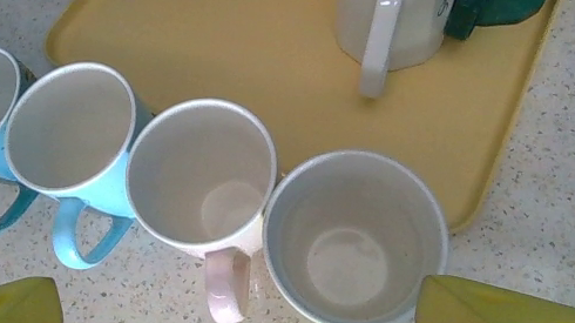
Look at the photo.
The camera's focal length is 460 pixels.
Compared with the fingertips, the upright green mug located at (352, 242) sits off to the side by 3 inches to the right.
The upright green mug located at (352, 242) has a depth from the camera of 12 inches.
